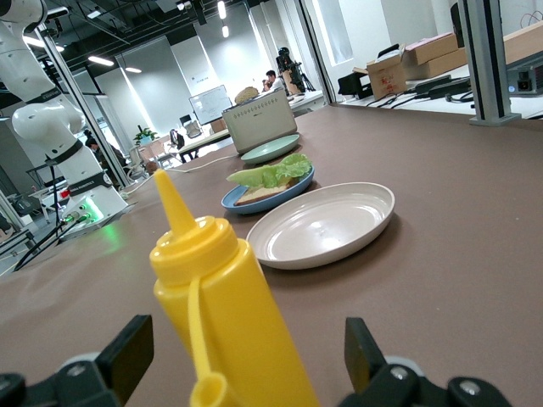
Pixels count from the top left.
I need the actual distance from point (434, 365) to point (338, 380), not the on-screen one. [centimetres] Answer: 6.4 centimetres.
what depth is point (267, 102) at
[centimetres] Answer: 119.7 centimetres.
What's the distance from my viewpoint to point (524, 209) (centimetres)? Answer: 32.4 centimetres.
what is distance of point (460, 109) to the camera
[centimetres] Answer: 75.2 centimetres.
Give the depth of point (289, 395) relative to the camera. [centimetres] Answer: 15.3 centimetres.
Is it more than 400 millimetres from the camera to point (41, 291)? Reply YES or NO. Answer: YES.
